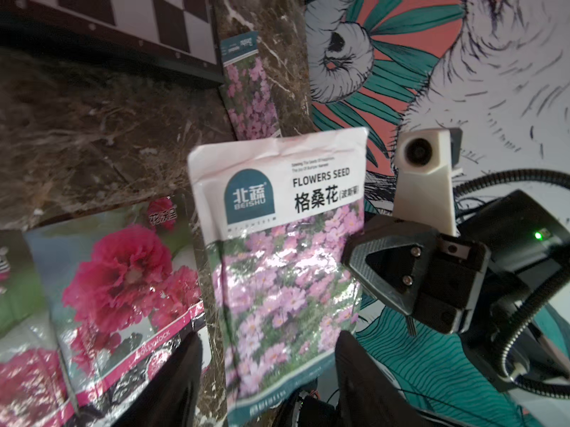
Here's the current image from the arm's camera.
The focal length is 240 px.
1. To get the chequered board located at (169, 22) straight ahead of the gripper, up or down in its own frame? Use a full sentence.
In gripper coordinates, the vertical direction toward the chequered board located at (169, 22) is up.
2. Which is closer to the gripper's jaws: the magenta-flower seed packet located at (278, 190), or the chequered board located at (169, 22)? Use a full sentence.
Looking at the magenta-flower seed packet located at (278, 190) and the chequered board, the one closer to the robot's fingers is the magenta-flower seed packet.
